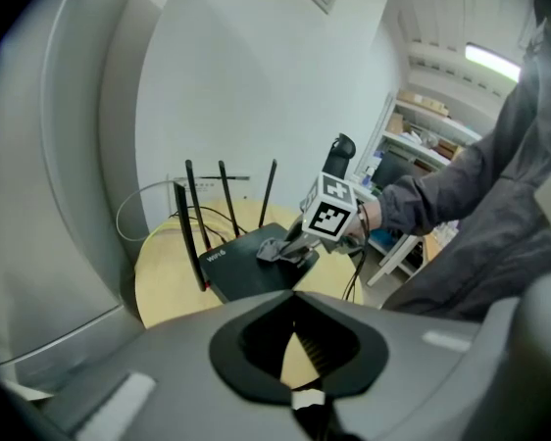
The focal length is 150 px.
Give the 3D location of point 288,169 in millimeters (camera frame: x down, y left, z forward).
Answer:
(-255, -62, 707)

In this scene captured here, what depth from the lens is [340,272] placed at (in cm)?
38.3

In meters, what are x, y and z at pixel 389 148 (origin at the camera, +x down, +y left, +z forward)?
(-0.990, -1.500, 1.534)

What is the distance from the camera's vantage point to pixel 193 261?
20.7 centimetres

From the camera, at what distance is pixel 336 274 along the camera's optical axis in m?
0.375

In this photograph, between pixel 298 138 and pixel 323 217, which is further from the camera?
pixel 298 138

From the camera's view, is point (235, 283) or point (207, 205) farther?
point (207, 205)

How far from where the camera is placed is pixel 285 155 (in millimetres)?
651

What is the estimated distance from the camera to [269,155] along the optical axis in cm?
60.1

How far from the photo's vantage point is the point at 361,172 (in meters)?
1.459

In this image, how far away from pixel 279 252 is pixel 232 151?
1.325 feet

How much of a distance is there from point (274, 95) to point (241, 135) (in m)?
0.197

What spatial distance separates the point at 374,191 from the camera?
4.127ft

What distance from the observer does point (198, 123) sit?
387 mm

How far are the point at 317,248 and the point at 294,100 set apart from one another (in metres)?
0.594

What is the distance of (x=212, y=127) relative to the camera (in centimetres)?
41.8

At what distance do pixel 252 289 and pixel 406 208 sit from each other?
11.73 inches

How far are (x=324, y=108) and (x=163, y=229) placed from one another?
839 mm

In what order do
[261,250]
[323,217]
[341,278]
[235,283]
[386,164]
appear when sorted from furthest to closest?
1. [386,164]
2. [341,278]
3. [261,250]
4. [235,283]
5. [323,217]

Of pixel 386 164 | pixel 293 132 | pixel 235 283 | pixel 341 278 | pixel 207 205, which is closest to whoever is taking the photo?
pixel 235 283

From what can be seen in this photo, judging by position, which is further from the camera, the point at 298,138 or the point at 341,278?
the point at 298,138

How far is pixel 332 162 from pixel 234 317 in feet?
3.627

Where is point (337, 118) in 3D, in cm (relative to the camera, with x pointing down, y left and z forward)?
(-59.6, -34.4, 71.0)
